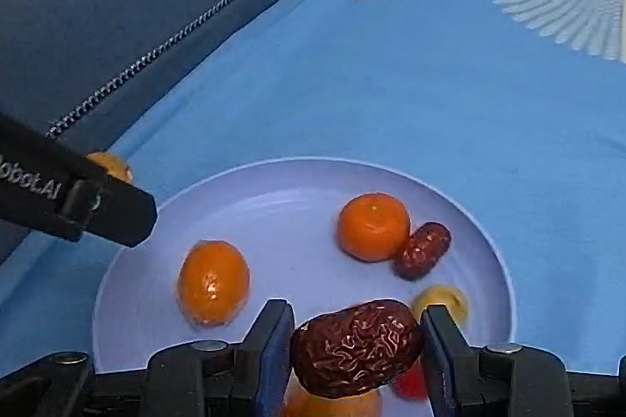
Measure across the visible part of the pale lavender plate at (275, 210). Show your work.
Real span ≈ 19.7 cm
Edge pixels: (106, 271), (493, 244)
Span in the image = √((493 - 106)² + (271 - 244)²) = 388 px
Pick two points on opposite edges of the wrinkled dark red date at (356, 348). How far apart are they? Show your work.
Real span ≈ 1.8 cm
Edge pixels: (345, 309), (368, 390)
Span in the image = √((368 - 345)² + (390 - 309)²) = 84 px
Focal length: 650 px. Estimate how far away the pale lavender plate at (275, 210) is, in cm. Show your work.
Distance = focal length × real span / span in the image = 650 × 19.7 / 388 = 33.0 cm
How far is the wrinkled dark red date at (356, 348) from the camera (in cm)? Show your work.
Distance = focal length × real span / span in the image = 650 × 1.8 / 84 = 13.9 cm
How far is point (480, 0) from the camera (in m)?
0.564
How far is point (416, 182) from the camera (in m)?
0.352
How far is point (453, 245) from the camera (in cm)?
33.1
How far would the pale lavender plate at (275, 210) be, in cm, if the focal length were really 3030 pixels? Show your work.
Distance = focal length × real span / span in the image = 3030 × 19.7 / 388 = 153.8 cm
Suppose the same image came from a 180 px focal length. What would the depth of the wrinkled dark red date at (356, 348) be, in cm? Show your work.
Distance = focal length × real span / span in the image = 180 × 1.8 / 84 = 3.9 cm
